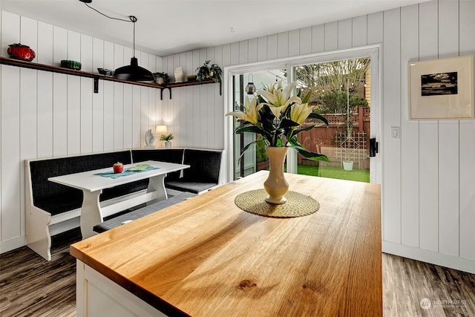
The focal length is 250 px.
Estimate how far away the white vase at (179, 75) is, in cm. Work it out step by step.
Opposite edges: (179, 66), (180, 82)
Physical span ~ 25.1 cm
Apparent span = sqrt((180 - 179)**2 + (82 - 66)**2) = 16 px
Depth = focal length * physical span / apparent span = 250 * 25.1 / 16 = 392.2 cm
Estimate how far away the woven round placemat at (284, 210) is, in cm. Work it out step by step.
Opposite edges: (234, 200), (319, 207)
Physical span ~ 39.3 cm
Apparent span = sqrt((319 - 234)**2 + (207 - 200)**2) = 85 px
Depth = focal length * physical span / apparent span = 250 * 39.3 / 85 = 115.6 cm
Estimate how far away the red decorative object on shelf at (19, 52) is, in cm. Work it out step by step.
Opposite edges: (7, 49), (35, 55)
Physical span ~ 28.7 cm
Apparent span = sqrt((35 - 7)**2 + (55 - 49)**2) = 29 px
Depth = focal length * physical span / apparent span = 250 * 28.7 / 29 = 247.4 cm
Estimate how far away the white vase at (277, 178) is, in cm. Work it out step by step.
Opposite edges: (276, 146), (276, 204)
Physical span ~ 26.2 cm
Apparent span = 204 - 146 = 58 px
Depth = focal length * physical span / apparent span = 250 * 26.2 / 58 = 112.9 cm
